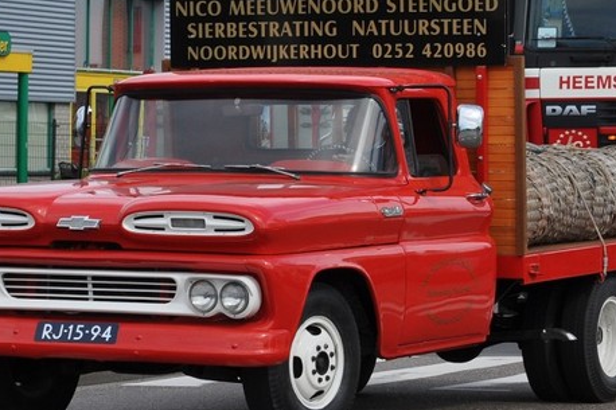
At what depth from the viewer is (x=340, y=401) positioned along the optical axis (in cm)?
1131

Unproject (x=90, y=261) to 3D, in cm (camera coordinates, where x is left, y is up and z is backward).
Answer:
(108, -28, -1091)

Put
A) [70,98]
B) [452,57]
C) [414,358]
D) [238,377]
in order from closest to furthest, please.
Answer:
[238,377] < [452,57] < [414,358] < [70,98]

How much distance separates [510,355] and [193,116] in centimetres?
657

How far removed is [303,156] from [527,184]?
2048 millimetres

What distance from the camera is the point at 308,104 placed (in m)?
12.1

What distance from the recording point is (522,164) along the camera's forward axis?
1310 centimetres

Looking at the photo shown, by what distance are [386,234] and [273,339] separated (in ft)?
4.38

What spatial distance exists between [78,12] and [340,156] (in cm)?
3762

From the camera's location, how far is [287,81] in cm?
1217

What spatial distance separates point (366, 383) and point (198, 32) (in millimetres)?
2606

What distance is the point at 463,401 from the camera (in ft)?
46.2

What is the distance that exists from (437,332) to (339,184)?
42.7 inches

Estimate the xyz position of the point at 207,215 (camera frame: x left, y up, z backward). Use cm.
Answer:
(48, -5, -1055)

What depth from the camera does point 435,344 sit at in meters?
12.2

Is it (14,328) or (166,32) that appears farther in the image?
(166,32)

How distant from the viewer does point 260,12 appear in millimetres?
13754

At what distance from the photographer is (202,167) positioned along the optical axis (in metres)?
11.9

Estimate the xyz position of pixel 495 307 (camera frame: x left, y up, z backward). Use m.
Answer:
(-1.17, -0.64, -13.57)

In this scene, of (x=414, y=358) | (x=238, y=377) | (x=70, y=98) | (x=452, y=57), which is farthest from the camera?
(x=70, y=98)

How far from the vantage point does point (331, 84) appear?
39.8ft

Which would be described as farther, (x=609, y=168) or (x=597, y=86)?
(x=597, y=86)
